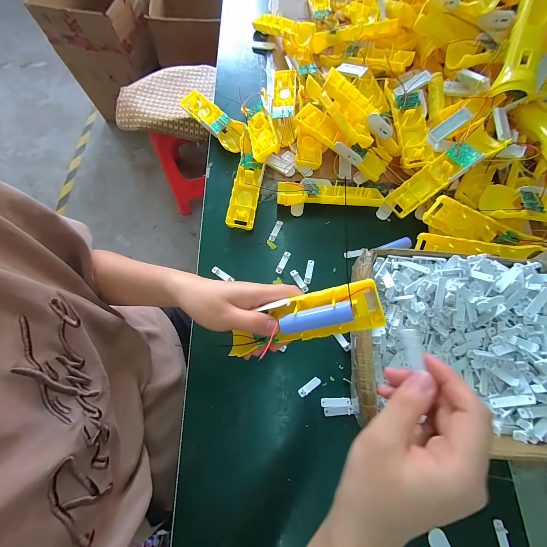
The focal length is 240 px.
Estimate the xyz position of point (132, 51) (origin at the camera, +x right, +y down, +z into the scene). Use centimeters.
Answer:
(-65.7, -103.5, 113.1)

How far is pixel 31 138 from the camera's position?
55.14 inches

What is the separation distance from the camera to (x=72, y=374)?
8.92 inches

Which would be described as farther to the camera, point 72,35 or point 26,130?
point 26,130

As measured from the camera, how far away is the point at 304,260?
14.56 inches

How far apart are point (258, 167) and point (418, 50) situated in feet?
1.25

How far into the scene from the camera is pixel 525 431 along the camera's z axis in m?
0.25

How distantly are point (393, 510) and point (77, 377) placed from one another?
0.900 feet

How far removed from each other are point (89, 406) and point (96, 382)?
2.3cm

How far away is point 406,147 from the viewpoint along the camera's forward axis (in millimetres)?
380

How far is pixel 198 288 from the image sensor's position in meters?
0.25

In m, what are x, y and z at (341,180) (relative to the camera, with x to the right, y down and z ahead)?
(0.113, -0.155, 0.404)

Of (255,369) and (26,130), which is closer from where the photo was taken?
(255,369)

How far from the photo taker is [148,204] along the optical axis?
123.0 centimetres

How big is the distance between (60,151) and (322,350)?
185.1cm

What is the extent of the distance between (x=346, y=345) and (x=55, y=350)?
31.8cm

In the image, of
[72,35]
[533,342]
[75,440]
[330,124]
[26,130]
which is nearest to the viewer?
[75,440]

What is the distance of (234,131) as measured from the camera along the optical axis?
16.67 inches

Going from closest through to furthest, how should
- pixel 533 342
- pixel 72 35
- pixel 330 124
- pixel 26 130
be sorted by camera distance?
pixel 533 342 → pixel 330 124 → pixel 72 35 → pixel 26 130

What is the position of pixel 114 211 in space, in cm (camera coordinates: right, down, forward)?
(-78.8, -30.8, 120.4)

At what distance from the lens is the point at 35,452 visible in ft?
0.56

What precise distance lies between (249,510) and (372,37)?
2.461 feet

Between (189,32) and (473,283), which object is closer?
(473,283)
